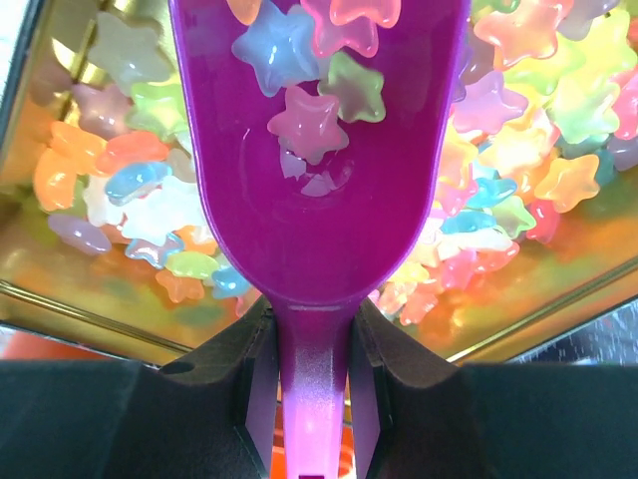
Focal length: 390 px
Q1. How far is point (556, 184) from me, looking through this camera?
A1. Depth: 139 millimetres.

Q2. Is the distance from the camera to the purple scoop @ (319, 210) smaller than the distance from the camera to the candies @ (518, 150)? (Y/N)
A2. Y.

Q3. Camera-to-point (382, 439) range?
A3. I'd estimate 59 millimetres.

